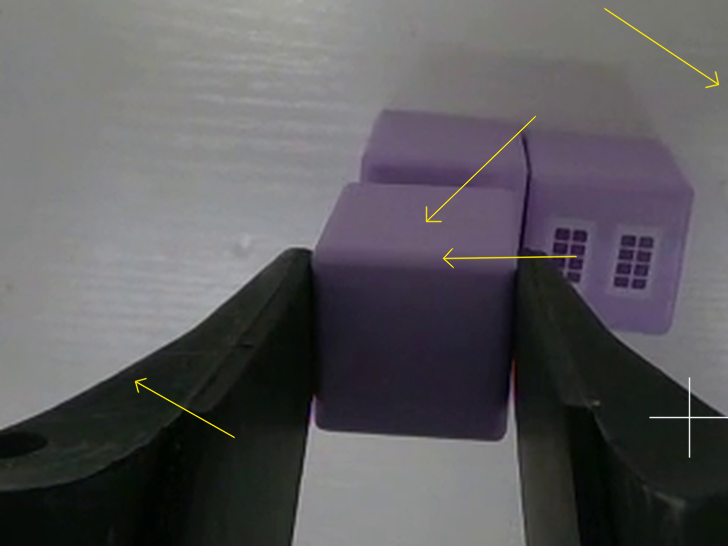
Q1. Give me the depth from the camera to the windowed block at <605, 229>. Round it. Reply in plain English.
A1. The camera is 17 cm from the windowed block at <605, 229>.

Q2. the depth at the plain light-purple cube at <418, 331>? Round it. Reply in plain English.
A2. Roughly 14 cm.

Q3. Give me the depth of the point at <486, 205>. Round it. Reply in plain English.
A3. Looks like 15 cm.

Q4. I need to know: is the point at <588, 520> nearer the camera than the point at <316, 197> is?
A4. yes

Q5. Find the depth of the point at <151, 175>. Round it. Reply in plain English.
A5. 21 cm.

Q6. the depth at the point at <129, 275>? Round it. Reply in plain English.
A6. Somewhere near 22 cm.

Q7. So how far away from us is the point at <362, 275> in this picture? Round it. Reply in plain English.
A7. That's 13 cm.

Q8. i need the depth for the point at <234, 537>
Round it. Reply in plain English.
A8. Looks like 9 cm.

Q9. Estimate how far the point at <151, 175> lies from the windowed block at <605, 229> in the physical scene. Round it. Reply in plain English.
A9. About 10 cm.

